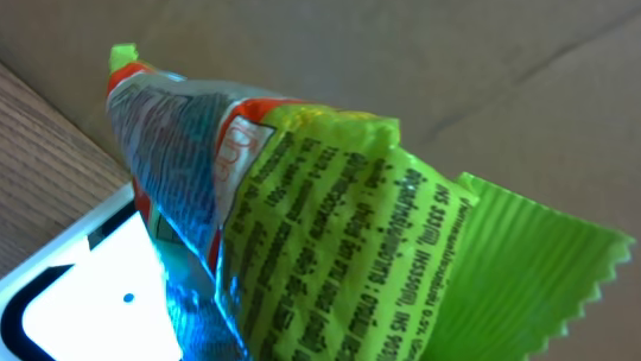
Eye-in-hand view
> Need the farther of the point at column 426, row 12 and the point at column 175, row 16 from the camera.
That would be the point at column 175, row 16.
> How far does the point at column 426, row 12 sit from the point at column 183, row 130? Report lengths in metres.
I'd say 0.150 m.
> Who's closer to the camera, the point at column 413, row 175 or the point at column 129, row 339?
It looks like the point at column 413, row 175 is nearer.
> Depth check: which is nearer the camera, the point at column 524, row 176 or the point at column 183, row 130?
The point at column 183, row 130, I think.
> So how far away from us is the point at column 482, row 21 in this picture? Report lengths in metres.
It's 0.183 m away.
